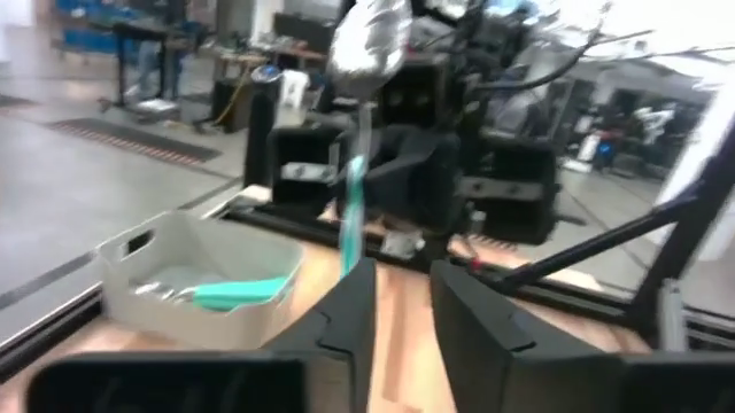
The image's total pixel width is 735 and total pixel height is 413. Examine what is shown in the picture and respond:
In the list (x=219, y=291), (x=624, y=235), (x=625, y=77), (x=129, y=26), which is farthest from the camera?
(x=625, y=77)

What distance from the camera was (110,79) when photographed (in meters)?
4.505

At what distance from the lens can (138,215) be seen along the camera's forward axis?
2260 millimetres

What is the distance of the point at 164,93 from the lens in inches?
167.36

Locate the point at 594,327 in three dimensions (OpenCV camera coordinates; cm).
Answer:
(36.5, 19.2, 60.2)

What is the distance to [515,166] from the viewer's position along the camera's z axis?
8.73 inches

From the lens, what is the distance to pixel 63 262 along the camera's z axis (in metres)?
1.729

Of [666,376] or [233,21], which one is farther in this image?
[233,21]

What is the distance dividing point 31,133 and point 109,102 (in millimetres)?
1190

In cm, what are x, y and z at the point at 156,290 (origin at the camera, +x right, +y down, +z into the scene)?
(-24.4, 9.2, 42.1)

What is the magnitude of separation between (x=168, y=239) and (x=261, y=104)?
1.465 m

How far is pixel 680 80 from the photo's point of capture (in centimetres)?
420.9

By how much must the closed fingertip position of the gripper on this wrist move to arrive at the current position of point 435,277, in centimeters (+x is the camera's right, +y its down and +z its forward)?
(0.7, -0.1, -1.1)

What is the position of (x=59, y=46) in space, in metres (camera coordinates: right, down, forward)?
(-3.823, -2.008, 4.519)

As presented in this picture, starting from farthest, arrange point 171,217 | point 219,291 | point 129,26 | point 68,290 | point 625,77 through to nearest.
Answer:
point 625,77 → point 129,26 → point 68,290 → point 171,217 → point 219,291

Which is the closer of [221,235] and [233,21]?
[221,235]

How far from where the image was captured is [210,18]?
4303mm

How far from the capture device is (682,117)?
4332mm

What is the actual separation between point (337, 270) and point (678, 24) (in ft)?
17.206

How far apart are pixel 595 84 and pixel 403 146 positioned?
5250 mm

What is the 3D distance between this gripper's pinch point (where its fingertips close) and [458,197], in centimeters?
12.1

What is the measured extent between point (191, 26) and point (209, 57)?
0.455 metres

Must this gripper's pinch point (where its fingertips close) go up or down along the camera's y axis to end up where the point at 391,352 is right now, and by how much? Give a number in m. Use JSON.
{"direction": "down", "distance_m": 0.153}

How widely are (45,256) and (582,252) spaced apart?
2197 millimetres

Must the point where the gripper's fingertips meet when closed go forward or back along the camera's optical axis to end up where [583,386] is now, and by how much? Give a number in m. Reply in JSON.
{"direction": "back", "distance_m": 0.067}

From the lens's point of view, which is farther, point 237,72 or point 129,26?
point 237,72

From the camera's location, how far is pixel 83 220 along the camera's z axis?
6.779 ft
